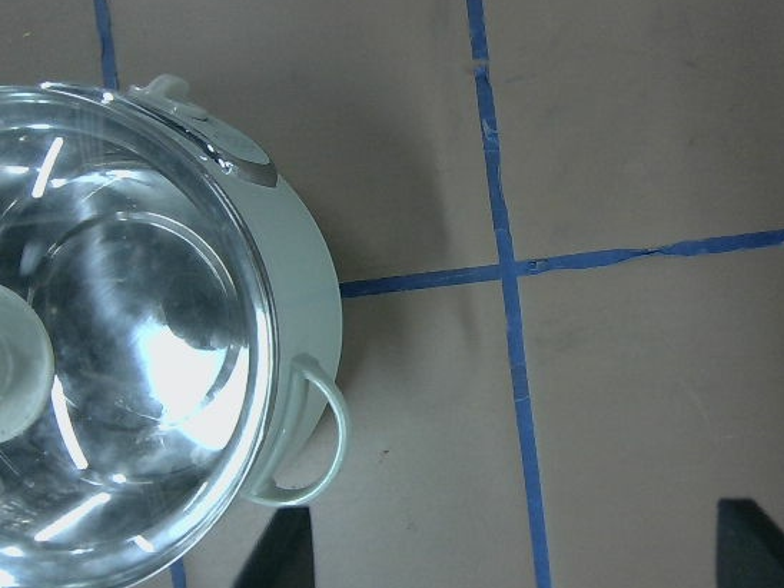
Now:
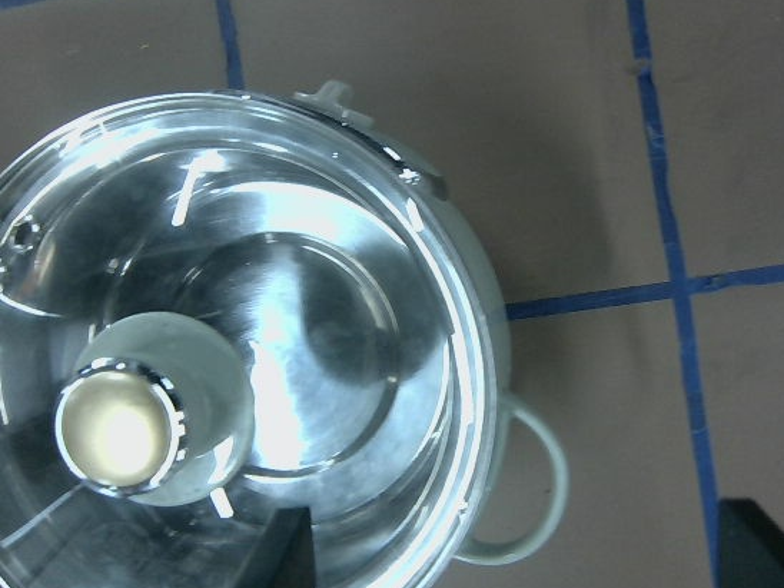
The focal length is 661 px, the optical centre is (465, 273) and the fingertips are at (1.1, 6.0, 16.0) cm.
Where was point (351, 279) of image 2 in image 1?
[200, 255]
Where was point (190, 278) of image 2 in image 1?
[56, 248]
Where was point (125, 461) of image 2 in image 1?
out of view
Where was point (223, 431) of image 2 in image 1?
[25, 382]
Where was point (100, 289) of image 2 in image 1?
out of view
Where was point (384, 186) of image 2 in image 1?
[192, 174]
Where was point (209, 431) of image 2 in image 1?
[12, 381]
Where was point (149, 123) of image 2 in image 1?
out of view
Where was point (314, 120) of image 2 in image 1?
[132, 114]
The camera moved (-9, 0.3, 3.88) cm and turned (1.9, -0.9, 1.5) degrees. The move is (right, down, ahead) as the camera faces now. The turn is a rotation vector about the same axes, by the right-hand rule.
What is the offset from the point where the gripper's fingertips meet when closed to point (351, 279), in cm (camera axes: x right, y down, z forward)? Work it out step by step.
Same point in image 1: (200, 255)
Lens distortion: small
With the camera's turn undone = (200, 255) rotated by (-1.9, 0.9, -1.5) degrees = (212, 284)
Disparity in x = 212 - 351 = -139 px
Pixels from centre = 212 - 465 = -253 px
Depth = (focal length · move right - pixels from centre · move ahead) / disparity = (661 · (-9) - (-253) · 3.88) / (-139) = (-5949 - (-981.64)) / (-139) = -4967.36 / (-139) = 35.7 cm
Right of the camera = (x - centre x) · depth / focal length = (351 - 465) · 35.7 / 661 = -6.2 cm
Down from the camera = (y - centre y) · depth / focal length = (279 - 273) · 35.7 / 661 = 0.3 cm
From the fingertips = (right, down, depth) - fingertips = (-6.2, 0.3, 35.7) - (1.1, 6.0, 16.0) = (-7.3, -5.7, 19.7) cm
Between the fingers? no
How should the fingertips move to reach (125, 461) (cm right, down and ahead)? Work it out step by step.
Same point in image 1: out of view, so can't triangulate
Depth by eye ≈ 21.5 cm
Right of the camera = (x - centre x) · depth / focal length = (125 - 465) · 21.5 / 661 = -11.1 cm
Down from the camera = (y - centre y) · depth / focal length = (461 - 273) · 21.5 / 661 = 6.1 cm
From the fingertips = (right, down, depth) - fingertips = (-11.1, 6.1, 21.5) - (1.1, 6.0, 16.0) = (-12.2, 0.1, 5.5) cm
Between the fingers? no
